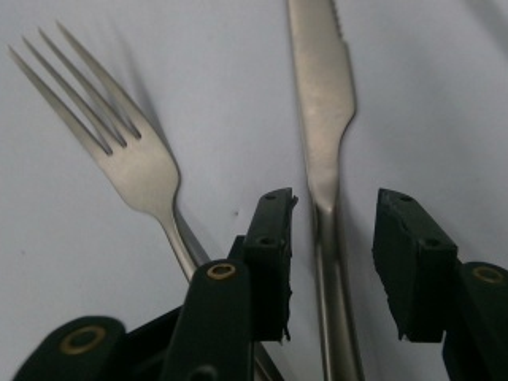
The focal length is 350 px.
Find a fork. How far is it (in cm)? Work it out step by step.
Pixel: (126, 146)
Edge pixels: (98, 165), (150, 124)
Size in the image = √((150 − 98)² + (165 − 124)²) = 66 px
Actual size ≈ 2.4 cm
Distance from the camera = focal length × actual size / size in the image = 350 × 2.4 / 66 = 12.7 cm
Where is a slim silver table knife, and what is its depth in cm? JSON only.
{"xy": [324, 84], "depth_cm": 12.3}
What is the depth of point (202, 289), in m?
0.064
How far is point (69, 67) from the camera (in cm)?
12.4
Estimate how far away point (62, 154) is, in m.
0.123
